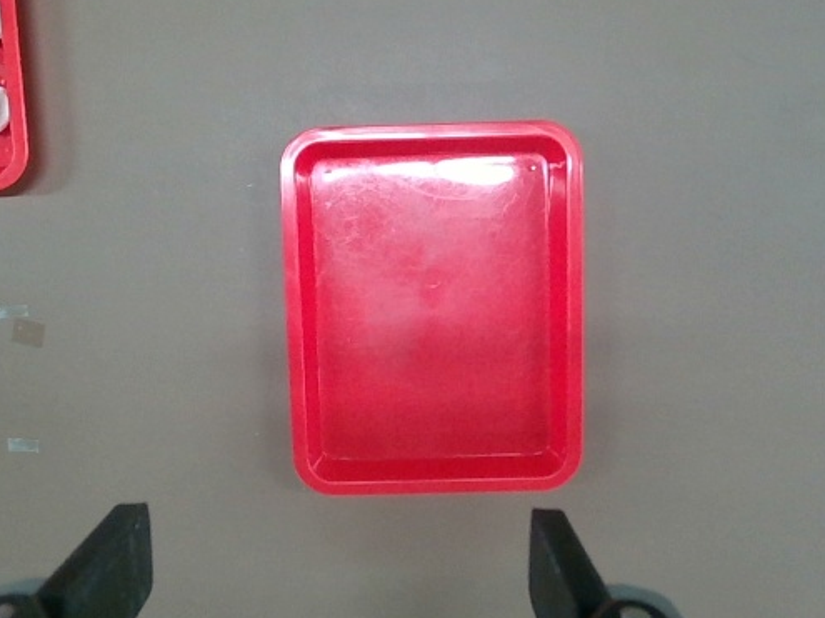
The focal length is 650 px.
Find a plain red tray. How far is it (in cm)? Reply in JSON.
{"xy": [435, 235], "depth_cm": 59.5}
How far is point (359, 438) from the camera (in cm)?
61.4
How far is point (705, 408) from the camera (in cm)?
60.7
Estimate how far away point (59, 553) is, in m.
0.63
